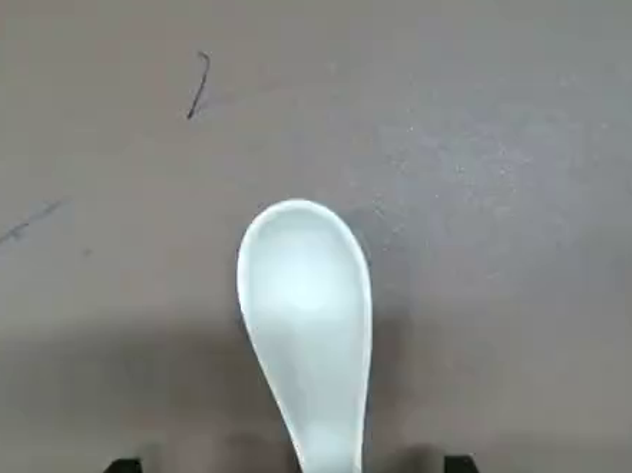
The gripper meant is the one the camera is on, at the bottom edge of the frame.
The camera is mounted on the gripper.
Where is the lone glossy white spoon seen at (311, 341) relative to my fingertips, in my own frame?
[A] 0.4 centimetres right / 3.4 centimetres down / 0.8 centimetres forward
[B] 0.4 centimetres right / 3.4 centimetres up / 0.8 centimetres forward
[B] 0.4 centimetres right / 3.4 centimetres up / 0.8 centimetres forward
